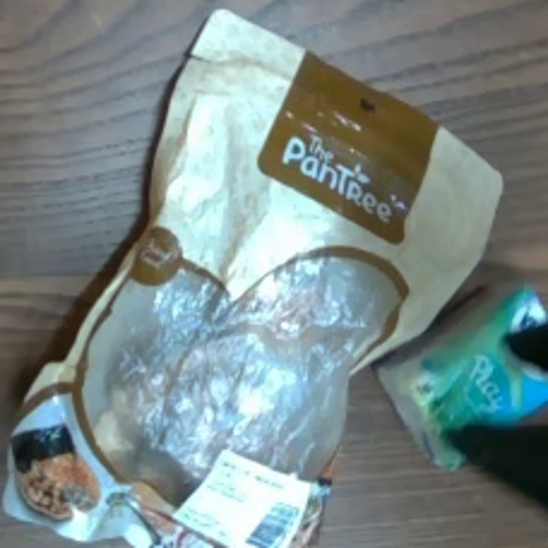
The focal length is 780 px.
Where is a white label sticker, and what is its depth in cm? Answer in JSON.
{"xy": [243, 510], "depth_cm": 31.1}
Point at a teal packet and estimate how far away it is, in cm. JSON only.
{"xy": [457, 383], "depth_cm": 33.0}
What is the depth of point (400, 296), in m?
0.330
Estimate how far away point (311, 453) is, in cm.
31.9
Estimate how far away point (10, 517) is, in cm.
33.4
